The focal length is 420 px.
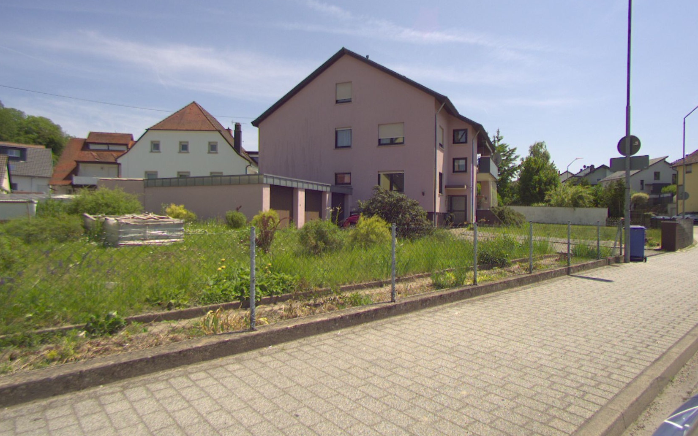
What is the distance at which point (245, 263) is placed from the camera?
8.02m

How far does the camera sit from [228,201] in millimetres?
18816

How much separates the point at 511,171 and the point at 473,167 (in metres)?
31.6

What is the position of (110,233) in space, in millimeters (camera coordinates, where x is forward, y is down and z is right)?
(9833, 361, -5663)

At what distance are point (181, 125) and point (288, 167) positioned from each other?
22.1 metres

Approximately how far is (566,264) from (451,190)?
1912cm

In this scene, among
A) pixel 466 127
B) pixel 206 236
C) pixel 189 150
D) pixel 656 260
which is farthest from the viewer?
pixel 189 150

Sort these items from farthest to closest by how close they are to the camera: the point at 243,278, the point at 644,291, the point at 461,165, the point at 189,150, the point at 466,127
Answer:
the point at 189,150 → the point at 461,165 → the point at 466,127 → the point at 644,291 → the point at 243,278

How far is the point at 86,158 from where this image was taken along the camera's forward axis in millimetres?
52161

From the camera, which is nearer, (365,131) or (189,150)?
(365,131)

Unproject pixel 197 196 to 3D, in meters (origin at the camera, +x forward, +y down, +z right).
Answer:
(19.57, -1.00, -7.15)

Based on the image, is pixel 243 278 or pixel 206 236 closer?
pixel 243 278

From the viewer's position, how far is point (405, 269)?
27.1 ft

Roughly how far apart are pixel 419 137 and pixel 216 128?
2725 centimetres

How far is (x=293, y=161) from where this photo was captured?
94.0 ft

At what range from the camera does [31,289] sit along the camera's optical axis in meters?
4.53

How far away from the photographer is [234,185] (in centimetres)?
1869

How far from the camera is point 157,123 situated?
148 feet

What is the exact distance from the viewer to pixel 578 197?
41.5 meters

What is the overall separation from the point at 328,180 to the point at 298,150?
3087mm

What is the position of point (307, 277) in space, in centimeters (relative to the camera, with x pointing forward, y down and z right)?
(676, 92, -67)

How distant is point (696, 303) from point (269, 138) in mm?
26094

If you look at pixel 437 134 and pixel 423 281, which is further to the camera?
pixel 437 134
